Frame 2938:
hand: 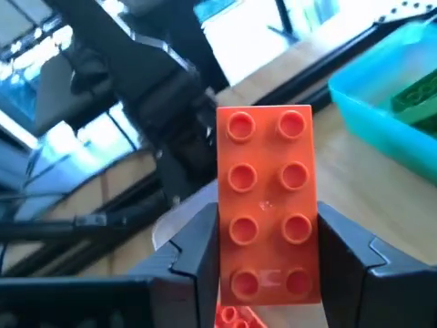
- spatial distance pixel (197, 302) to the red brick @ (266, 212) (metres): 0.033
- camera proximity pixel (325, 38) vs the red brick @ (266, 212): red brick @ (266, 212)
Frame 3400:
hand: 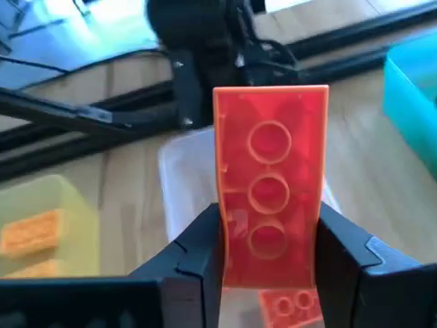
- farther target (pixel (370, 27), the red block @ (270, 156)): pixel (370, 27)
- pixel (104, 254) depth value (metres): 0.304
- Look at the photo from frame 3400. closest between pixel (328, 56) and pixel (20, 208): pixel (20, 208)
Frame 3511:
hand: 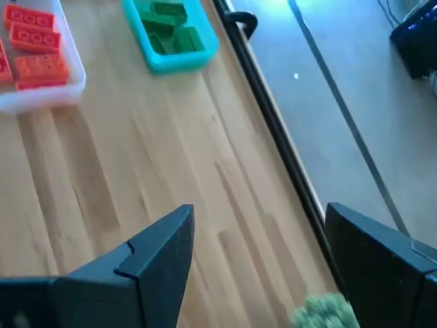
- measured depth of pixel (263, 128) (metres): 0.588
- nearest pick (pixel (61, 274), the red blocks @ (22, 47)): pixel (61, 274)
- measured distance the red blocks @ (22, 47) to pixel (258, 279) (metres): 0.510
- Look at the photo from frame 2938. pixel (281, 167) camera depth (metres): 0.088
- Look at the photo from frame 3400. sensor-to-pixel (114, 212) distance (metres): 0.329
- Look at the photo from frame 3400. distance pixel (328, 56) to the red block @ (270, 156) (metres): 0.344
